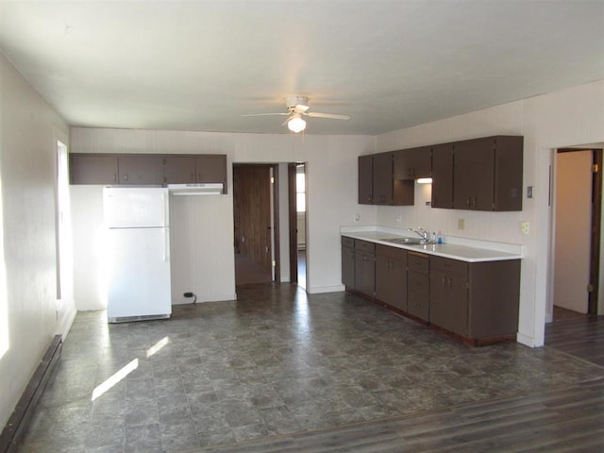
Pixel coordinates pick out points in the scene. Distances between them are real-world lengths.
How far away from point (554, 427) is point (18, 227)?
152 inches

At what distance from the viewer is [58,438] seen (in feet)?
9.96

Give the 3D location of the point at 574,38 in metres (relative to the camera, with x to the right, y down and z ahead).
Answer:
(1.65, -1.14, 2.86)

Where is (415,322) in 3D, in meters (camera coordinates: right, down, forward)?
(1.35, 1.14, 5.62)

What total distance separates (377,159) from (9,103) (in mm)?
4729

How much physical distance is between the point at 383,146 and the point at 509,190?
9.15ft

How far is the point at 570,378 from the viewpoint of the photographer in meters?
3.89

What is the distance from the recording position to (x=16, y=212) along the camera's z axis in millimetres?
3256

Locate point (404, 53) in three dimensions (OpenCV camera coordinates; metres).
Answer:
(0.68, -1.15, 3.13)

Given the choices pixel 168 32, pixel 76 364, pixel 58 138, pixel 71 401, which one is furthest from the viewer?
pixel 58 138

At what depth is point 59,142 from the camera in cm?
535

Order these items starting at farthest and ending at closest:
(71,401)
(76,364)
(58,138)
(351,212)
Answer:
(351,212)
(58,138)
(76,364)
(71,401)

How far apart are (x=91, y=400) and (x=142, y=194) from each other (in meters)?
2.76

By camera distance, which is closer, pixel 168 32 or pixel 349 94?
pixel 168 32

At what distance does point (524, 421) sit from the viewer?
3.18m

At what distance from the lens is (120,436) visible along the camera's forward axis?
3.05 meters

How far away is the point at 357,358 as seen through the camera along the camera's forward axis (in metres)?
4.43

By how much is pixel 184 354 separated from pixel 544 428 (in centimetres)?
313

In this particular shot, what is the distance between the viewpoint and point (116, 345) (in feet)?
16.1

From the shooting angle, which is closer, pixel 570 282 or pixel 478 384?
pixel 478 384

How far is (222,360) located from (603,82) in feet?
13.4

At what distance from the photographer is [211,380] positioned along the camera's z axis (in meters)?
3.96

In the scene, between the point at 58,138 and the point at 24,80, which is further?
the point at 58,138
